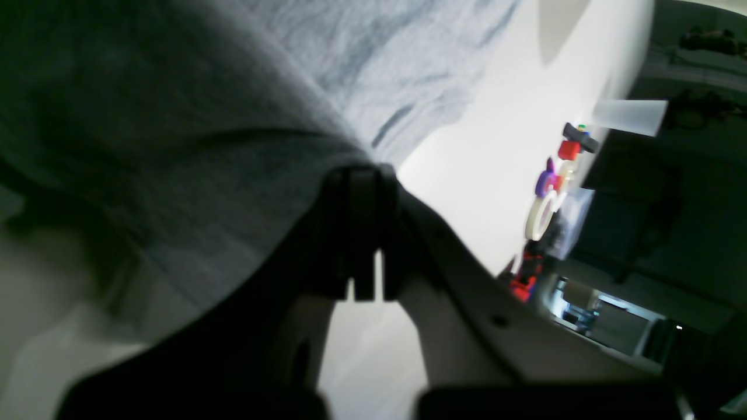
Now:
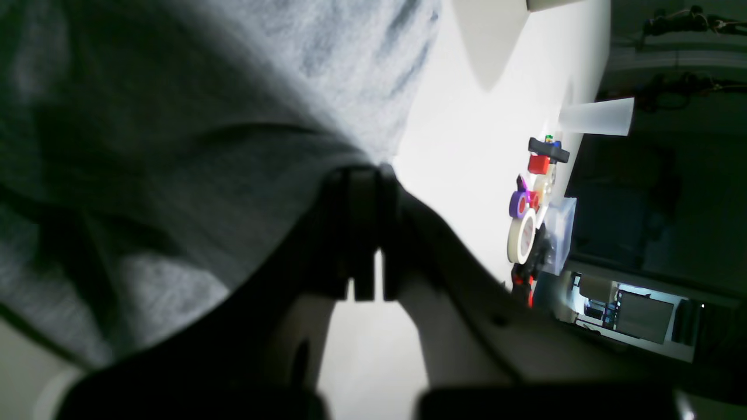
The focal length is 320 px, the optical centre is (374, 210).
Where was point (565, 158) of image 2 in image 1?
[593, 148]
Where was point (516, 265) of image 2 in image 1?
[529, 241]
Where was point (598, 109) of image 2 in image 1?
[631, 107]
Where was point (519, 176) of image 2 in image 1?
[550, 157]
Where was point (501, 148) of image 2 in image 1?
[542, 125]
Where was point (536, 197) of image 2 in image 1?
[559, 181]
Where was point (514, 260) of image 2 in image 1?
[529, 236]
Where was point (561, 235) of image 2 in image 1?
[573, 223]
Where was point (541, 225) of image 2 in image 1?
[558, 209]
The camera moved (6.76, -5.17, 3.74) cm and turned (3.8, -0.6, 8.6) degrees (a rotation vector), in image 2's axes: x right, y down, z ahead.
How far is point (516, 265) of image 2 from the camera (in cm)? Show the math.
Same point in image 1: (529, 241)
Lens distortion: small
Corrected for the turn = (529, 241) rotated by (-3.8, 0.6, -8.6) degrees = (539, 239)
Parallax in y = 239 − 265 = -26 px
Pixels from centre = 239 − 210 = 29 px
Depth = (focal length × move down − pixels from centre × move ahead) / parallax = (320 × (-5.17) − 29 × 3.74) / (-26) = (-1654.4 − 108.46) / (-26) = -1762.86 / (-26) = 67.8 cm
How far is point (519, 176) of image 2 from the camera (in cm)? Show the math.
Same point in image 1: (550, 157)
Lens distortion: small
Corrected for the turn = (550, 157) rotated by (-3.8, 0.6, -8.6) degrees = (544, 153)
Parallax in x = 544 − 519 = 25 px
Pixels from centre = 544 − 374 = 170 px
Depth = (focal length × move right − pixels from centre × move ahead) / parallax = (320 × 6.76 − 170 × 3.74) / 25 = (2163.2 − 635.8) / 25 = 1527.4 / 25 = 61.1 cm
